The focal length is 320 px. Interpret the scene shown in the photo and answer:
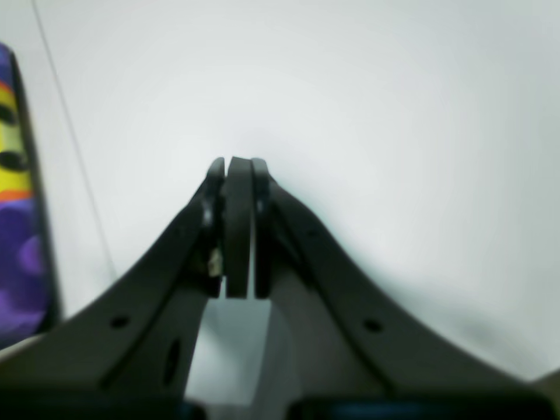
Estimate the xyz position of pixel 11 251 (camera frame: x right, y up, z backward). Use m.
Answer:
(-0.161, -0.025, -0.174)

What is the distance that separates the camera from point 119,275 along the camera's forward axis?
0.632 feet

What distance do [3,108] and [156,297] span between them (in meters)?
0.224

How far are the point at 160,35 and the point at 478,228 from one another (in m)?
0.229

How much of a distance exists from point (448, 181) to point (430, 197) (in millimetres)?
13

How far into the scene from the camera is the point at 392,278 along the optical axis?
18.6 centimetres

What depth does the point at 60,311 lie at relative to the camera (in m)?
0.194

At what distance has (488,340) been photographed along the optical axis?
0.592 ft

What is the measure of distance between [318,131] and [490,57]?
0.342 ft

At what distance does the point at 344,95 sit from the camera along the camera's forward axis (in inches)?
7.77

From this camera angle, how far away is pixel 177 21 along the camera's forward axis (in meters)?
0.210

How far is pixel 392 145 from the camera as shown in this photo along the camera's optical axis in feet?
0.633

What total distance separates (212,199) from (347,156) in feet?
0.392

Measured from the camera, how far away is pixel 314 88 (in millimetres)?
199

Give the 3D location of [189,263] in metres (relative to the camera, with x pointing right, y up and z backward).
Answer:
(-0.022, -0.013, -0.075)

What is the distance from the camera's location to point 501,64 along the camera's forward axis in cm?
19.4

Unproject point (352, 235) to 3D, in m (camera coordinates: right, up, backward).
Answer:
(0.041, -0.015, -0.189)

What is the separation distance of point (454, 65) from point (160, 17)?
0.189 metres
